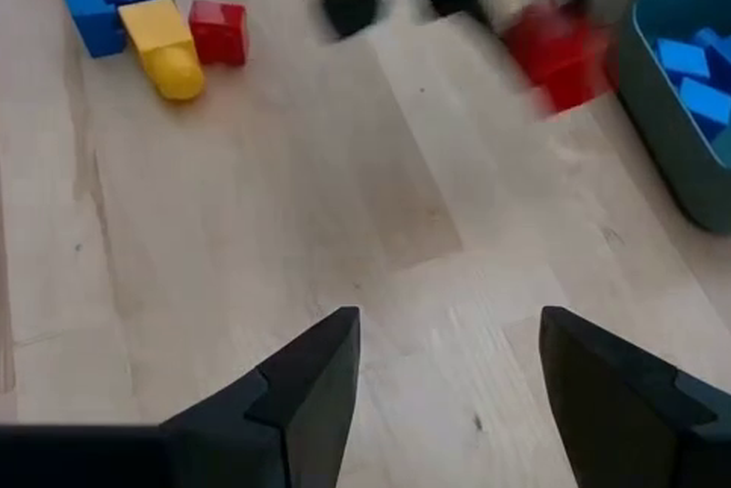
Report the distance the small blue block at pixel [681, 56] lies ahead of the fingertips along the gripper's heading. [metres]
Answer: Around 0.28 meters.
Estimate how far the small blue block at pixel [681, 56] sits to the left or right of the gripper tips. [metres]
Answer: 0.19 meters to the right.
